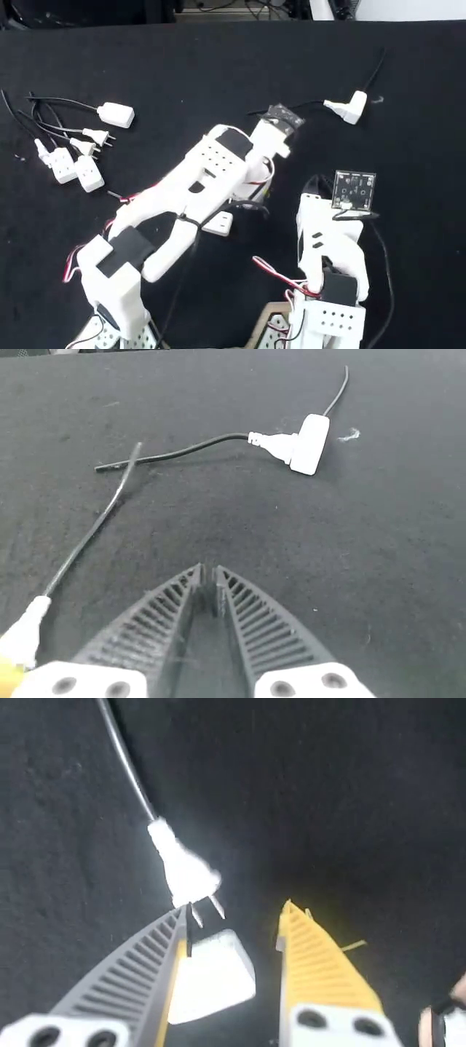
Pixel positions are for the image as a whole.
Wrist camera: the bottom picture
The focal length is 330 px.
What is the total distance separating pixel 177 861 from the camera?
16.5 cm

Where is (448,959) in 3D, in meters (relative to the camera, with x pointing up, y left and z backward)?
(-0.051, -0.123, -0.183)

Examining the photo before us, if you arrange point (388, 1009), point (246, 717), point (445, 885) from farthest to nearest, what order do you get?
1. point (388, 1009)
2. point (445, 885)
3. point (246, 717)

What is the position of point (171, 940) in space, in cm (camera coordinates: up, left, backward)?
(-2.3, 1.7, -10.5)

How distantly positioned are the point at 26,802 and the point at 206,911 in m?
0.102

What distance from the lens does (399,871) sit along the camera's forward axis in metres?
0.168

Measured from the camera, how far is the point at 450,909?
0.570 ft

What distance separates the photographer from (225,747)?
0.498 ft

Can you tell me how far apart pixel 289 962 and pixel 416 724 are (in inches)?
4.95

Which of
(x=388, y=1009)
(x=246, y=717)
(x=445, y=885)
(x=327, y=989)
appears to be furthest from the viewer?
(x=388, y=1009)

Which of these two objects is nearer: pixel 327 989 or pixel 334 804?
pixel 327 989

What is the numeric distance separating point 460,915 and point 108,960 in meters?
0.176

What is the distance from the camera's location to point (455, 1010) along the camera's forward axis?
192mm

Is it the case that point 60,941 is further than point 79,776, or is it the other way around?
point 60,941

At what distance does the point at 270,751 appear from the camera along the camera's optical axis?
0.153 metres

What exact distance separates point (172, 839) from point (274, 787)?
55mm

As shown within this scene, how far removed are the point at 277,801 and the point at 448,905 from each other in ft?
0.345

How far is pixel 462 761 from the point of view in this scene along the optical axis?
0.506 ft

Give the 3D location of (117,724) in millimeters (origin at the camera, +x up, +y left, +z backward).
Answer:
(64, 48, -149)

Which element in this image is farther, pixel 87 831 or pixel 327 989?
pixel 87 831

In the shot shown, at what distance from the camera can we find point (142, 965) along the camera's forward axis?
9.5cm

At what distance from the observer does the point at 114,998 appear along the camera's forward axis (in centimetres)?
8.3

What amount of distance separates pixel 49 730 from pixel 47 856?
58 mm
